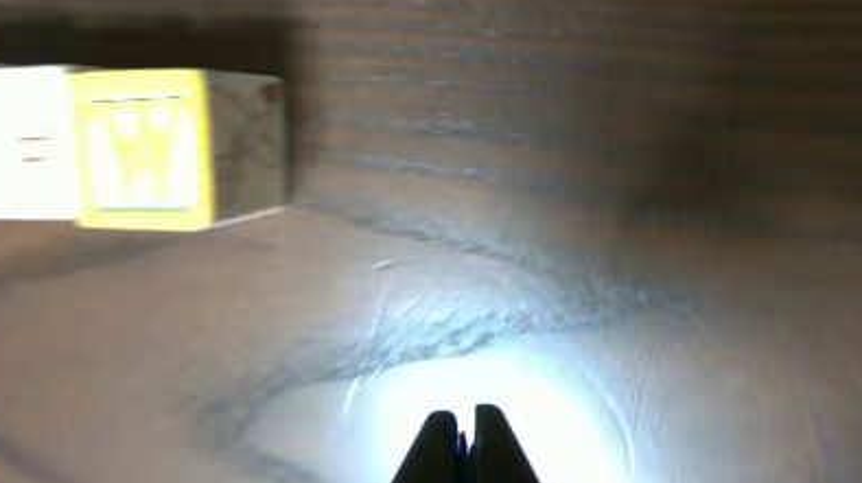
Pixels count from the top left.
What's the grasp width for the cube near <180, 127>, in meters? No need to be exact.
0.04m
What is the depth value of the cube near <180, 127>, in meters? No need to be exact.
0.13m
